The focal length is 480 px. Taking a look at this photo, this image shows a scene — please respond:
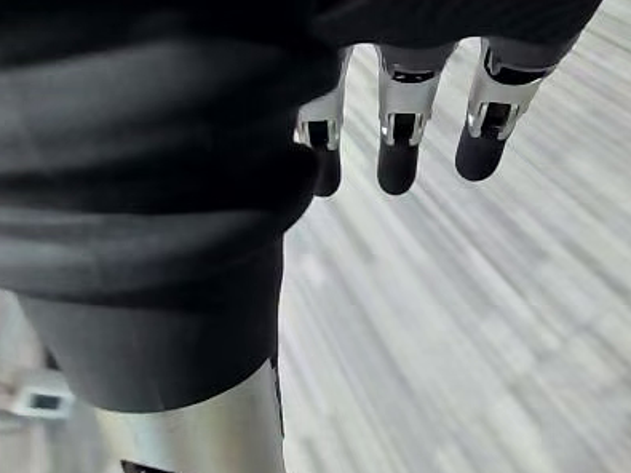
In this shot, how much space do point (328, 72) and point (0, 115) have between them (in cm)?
3.7

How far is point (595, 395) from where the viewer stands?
0.564m

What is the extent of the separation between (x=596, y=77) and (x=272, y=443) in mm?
824

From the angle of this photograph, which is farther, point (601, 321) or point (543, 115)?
point (543, 115)

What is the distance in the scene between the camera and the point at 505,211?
76.0 centimetres

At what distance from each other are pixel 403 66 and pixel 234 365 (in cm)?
10.5

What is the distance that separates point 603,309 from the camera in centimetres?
59.7

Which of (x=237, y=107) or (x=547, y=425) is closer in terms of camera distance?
(x=237, y=107)

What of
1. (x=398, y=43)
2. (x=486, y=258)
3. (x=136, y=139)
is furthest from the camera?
(x=486, y=258)

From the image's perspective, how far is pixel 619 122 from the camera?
0.680 metres

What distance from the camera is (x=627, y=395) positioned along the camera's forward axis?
541 mm

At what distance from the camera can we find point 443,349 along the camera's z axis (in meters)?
0.749

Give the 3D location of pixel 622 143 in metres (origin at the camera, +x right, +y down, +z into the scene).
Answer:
(0.411, -0.123, 0.664)

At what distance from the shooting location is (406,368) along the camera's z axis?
788 mm

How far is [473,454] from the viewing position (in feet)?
2.126

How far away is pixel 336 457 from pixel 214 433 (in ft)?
2.826

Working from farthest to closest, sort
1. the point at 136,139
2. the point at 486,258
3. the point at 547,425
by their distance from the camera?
the point at 486,258 > the point at 547,425 > the point at 136,139

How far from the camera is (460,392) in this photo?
69.9 cm

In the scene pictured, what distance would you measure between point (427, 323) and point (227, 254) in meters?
0.772

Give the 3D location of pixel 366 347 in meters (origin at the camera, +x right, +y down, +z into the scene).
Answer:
(0.095, 0.204, 0.872)

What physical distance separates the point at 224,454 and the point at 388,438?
0.776 meters

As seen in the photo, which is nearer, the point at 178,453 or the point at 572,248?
the point at 178,453

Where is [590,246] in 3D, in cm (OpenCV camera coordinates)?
(36.4, 1.4, 64.1)
